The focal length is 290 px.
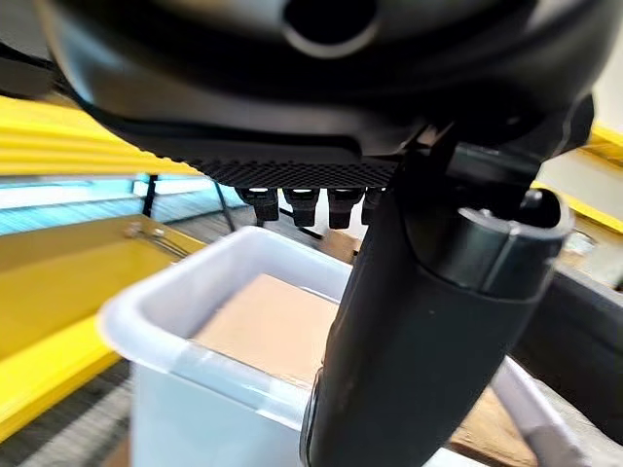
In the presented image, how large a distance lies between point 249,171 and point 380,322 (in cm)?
5.4

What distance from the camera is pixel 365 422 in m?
0.078

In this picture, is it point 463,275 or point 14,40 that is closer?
point 463,275

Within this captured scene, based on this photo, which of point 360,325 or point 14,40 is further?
point 14,40

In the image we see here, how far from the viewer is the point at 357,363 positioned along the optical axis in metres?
0.072

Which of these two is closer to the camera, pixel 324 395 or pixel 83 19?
pixel 83 19

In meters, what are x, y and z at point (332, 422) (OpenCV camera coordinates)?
(0.003, 0.050, 0.084)

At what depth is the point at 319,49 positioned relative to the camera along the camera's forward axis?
0.141ft

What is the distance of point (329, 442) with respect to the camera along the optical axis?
88 millimetres

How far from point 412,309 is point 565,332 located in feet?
0.472

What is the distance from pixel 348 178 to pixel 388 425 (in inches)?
2.64

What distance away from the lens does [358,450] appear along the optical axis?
0.084 metres

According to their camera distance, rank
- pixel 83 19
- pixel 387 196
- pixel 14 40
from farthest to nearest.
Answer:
pixel 14 40, pixel 387 196, pixel 83 19

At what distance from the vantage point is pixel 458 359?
6.3 centimetres

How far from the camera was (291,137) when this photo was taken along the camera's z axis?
59 millimetres

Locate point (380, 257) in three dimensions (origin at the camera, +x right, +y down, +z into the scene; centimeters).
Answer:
(1.3, 0.3, 6.5)

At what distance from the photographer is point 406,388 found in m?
0.070

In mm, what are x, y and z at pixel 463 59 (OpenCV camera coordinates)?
(20, -27, 43)

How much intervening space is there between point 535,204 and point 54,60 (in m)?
0.095

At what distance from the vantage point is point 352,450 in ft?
0.280

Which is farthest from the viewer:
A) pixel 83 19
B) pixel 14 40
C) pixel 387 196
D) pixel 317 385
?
pixel 14 40
